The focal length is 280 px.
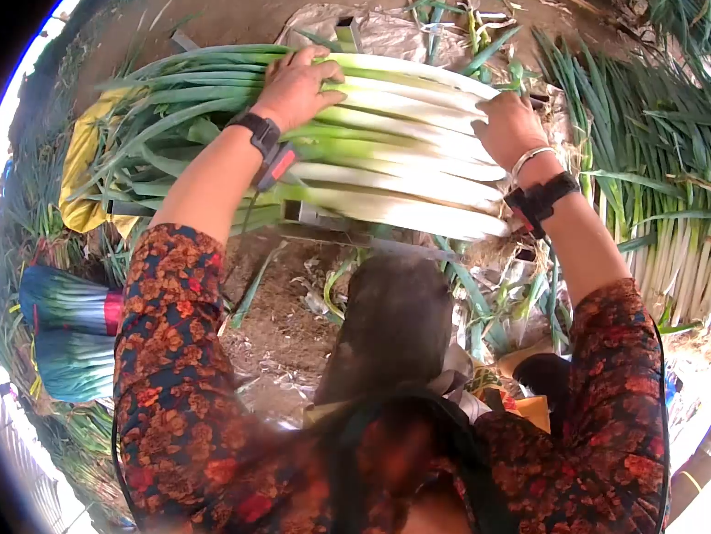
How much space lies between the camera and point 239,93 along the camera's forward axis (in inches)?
12.49

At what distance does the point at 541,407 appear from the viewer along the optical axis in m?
0.417

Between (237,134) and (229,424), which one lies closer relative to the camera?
(229,424)

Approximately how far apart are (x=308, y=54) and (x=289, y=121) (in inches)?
4.37

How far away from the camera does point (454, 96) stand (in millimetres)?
349

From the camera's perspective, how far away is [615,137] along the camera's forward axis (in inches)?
19.63

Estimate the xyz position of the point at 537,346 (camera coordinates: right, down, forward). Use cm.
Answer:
(50.4, 22.7, 65.3)

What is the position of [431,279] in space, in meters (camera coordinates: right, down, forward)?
(0.075, 0.013, 0.275)

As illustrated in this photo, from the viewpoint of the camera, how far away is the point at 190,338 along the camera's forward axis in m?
0.177

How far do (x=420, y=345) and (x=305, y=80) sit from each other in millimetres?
329

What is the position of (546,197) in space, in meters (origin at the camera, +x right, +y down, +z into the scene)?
(0.191, -0.073, 0.234)

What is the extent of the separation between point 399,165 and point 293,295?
0.525m

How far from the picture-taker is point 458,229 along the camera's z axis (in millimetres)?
397

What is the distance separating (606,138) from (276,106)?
2.862 ft

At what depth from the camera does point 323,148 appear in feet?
1.198

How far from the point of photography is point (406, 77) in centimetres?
36.4

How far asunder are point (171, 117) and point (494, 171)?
1.593 ft

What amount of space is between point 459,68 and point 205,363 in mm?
886

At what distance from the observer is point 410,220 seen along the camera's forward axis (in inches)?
15.63
